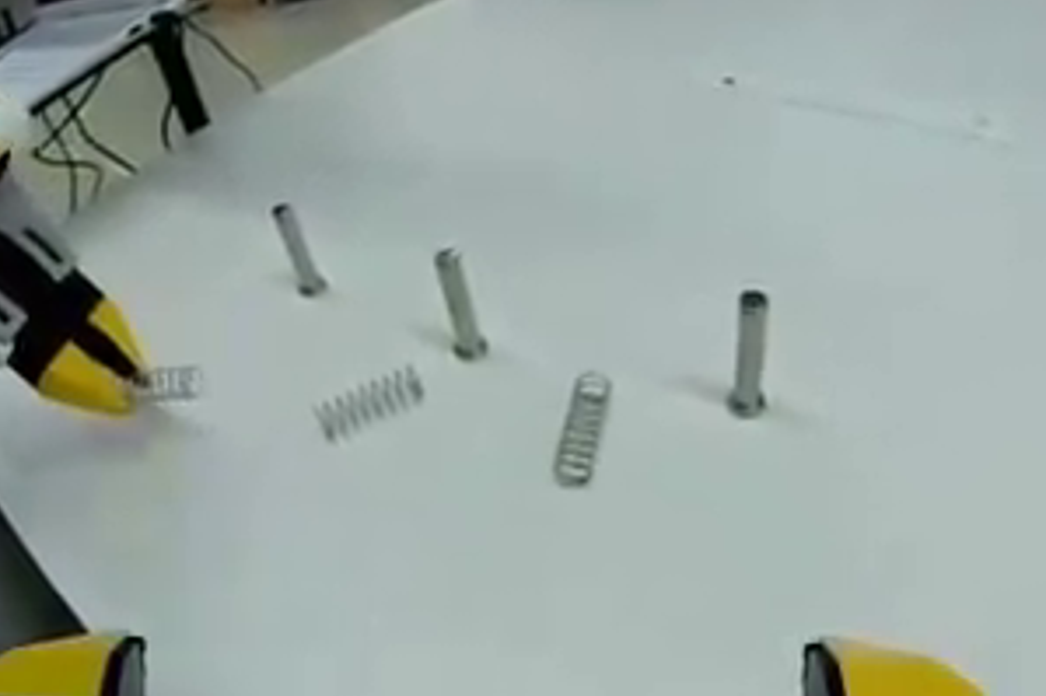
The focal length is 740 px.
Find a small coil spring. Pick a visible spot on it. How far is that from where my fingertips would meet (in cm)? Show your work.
Where the fingertips would meet: at (479, 668), depth ≈ 12.5 cm
Small coil spring: at (397, 393), depth ≈ 35.4 cm
Forward = object depth - fingertip depth = 35.4 - 12.5 = 22.9 cm
Right of the fingertips ≈ -3.3 cm
Down from the fingertips ≈ -3.2 cm
Distance = sqrt(forward^2 + right^2 + down^2) = sqrt(22.9^2 + (-3.3)^2 + (-3.2)^2) = 23.4 cm
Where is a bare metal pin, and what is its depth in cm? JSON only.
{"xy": [449, 260], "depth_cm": 33.1}
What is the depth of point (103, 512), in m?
0.330
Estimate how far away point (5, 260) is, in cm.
31.9
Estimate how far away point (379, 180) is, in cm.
54.0
